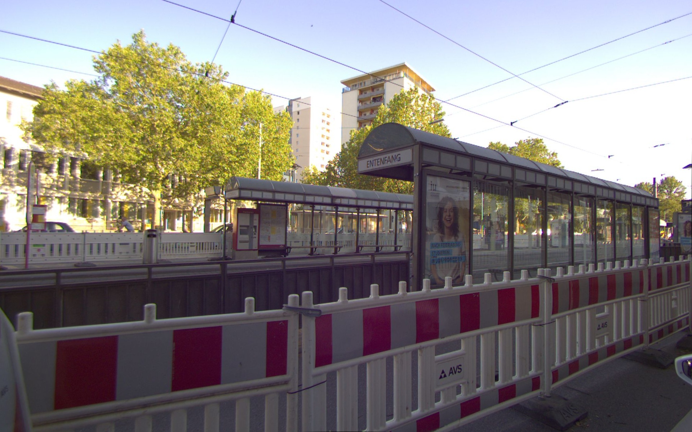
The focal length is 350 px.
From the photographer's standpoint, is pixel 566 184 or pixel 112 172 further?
pixel 112 172

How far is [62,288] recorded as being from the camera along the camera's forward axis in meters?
7.88

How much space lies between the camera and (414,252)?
18.4 ft

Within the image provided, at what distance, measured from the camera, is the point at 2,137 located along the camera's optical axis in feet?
96.5

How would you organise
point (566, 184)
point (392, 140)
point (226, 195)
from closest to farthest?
point (392, 140), point (566, 184), point (226, 195)

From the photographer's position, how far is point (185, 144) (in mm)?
27982

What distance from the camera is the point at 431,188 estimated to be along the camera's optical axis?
5.79 m

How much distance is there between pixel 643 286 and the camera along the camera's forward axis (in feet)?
14.1

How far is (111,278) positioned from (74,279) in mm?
816

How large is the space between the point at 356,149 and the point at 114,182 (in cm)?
3913

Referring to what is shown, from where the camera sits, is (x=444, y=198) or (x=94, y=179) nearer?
(x=444, y=198)

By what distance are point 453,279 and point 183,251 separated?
34.9ft

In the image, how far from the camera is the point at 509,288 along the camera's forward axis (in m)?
7.13

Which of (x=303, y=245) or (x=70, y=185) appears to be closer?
(x=303, y=245)

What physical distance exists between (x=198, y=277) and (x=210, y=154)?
3055 centimetres

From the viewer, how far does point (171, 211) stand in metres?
43.1

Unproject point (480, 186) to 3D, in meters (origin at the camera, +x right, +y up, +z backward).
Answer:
(3.50, 0.83, -9.41)

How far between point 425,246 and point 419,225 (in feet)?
1.13

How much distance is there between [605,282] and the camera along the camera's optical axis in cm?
363

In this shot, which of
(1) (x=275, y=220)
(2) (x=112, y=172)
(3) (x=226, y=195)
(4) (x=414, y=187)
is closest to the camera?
(4) (x=414, y=187)

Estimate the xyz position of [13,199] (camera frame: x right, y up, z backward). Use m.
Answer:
(-28.44, 1.55, -30.08)

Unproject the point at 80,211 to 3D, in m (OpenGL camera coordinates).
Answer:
(-26.29, 0.69, -34.86)

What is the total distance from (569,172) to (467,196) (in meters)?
4.73
